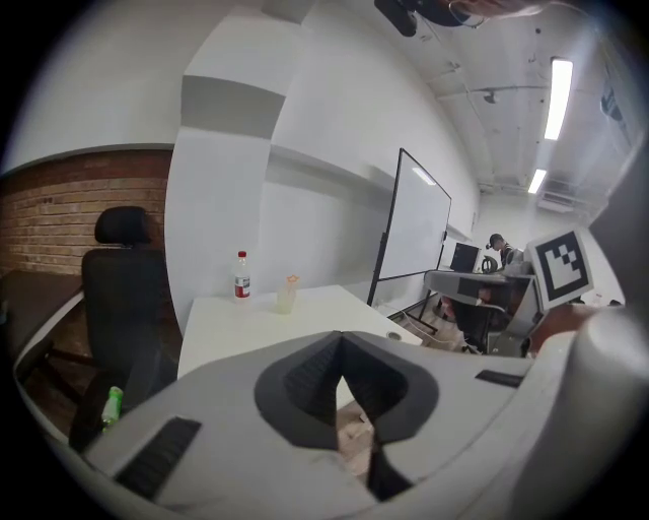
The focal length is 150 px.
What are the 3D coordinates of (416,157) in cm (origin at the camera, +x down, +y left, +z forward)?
(-95.3, -83.5, 119.1)

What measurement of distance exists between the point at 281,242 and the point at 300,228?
145 millimetres

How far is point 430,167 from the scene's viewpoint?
139.1 cm

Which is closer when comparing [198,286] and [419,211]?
[198,286]

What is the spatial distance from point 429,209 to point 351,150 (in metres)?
0.832

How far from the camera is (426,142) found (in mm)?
1241

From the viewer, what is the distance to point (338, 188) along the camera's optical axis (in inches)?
38.48

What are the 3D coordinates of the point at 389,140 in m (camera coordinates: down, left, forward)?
(-0.887, -0.463, 0.947)

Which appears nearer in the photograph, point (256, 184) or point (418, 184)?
point (256, 184)

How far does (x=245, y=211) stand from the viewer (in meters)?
0.567

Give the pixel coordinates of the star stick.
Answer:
(292, 279)

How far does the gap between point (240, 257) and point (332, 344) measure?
57.1 centimetres

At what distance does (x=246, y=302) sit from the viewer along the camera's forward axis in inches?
23.06

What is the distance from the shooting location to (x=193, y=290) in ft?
1.692

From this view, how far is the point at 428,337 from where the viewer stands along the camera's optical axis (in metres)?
1.575

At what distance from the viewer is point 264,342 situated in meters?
0.429

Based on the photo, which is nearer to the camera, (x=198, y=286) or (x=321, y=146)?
(x=198, y=286)

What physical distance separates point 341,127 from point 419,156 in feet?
3.286
